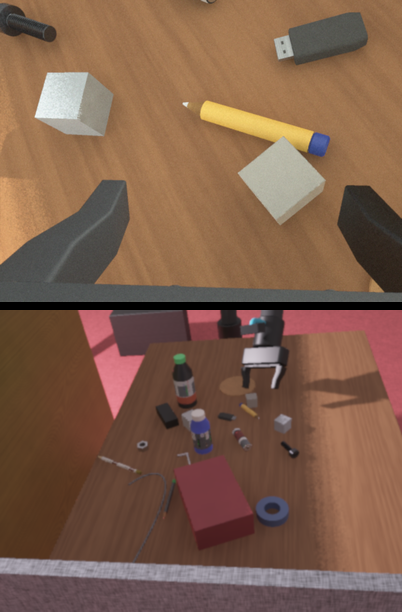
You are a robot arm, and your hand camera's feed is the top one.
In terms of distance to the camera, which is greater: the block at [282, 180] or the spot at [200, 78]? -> the spot at [200, 78]
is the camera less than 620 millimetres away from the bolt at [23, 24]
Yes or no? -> yes
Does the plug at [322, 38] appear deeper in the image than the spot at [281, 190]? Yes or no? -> yes
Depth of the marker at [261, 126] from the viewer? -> 184 millimetres
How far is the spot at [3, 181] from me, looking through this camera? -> 236 millimetres
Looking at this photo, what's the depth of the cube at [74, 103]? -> 200 millimetres
